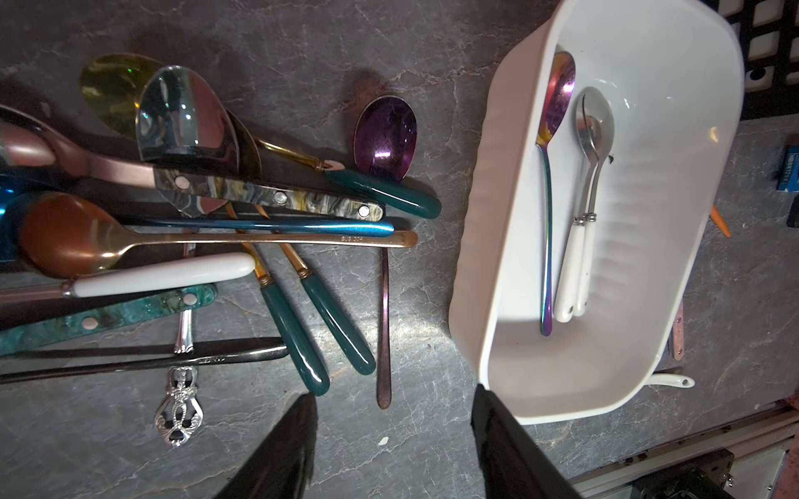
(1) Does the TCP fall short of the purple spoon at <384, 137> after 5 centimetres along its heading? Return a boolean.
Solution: True
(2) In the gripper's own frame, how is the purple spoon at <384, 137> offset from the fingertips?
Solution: 0.7 centimetres to the left, then 6.8 centimetres up, then 10.6 centimetres forward
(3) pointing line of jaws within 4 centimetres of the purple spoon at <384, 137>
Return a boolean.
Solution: False
